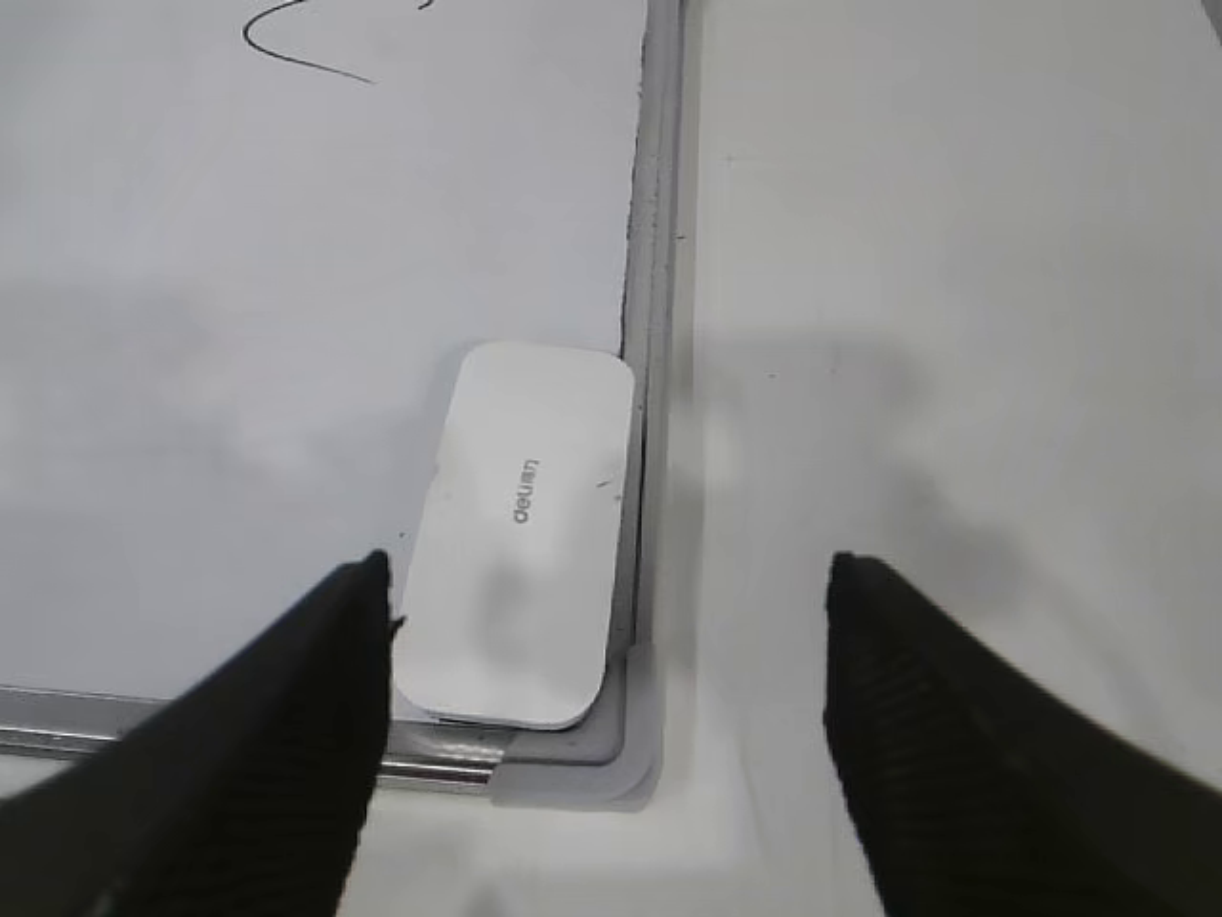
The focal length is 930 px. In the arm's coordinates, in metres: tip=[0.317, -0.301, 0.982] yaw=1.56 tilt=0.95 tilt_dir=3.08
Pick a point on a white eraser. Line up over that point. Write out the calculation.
White eraser: at (522, 532)
Going straight down, the gripper lands at: (557, 810)
Gap right in the picture ≈ -0.013 m
Gap up in the picture ≈ 0.075 m
Picture right, in the arm's axes = (cos(yaw), sin(yaw)) = (cos(1.56), sin(1.56)) = (0.011, 1.000)
Picture up, in the arm's axes = (-sin(yaw), cos(yaw)) = (-1.000, 0.011)
Move = gap right × picture right + gap up × picture up = -0.013 × (0.011, 1.000) + 0.075 × (-1.000, 0.011) = (-0.075, -0.012) m
Target = tip + move = (0.317, -0.301) + (-0.075, -0.012) = (0.242, -0.313) m
Length of the move = √((-0.075)² + (-0.012)²) = 0.076 m
Already lined up (within 0.02 m)? 0.076 ≥ 0.02, so no
